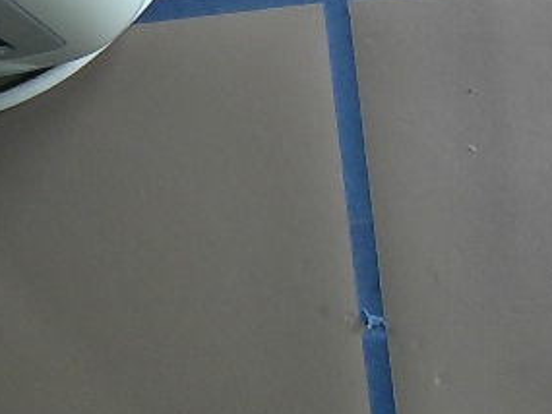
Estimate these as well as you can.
the point at (x=281, y=312) z-depth (centimetres) = 36
the point at (x=489, y=142) depth estimate (centimetres) = 36
viewer distance to the point at (x=448, y=246) (centimetres) = 36
depth reading for the point at (x=537, y=10) (centimetres) = 36
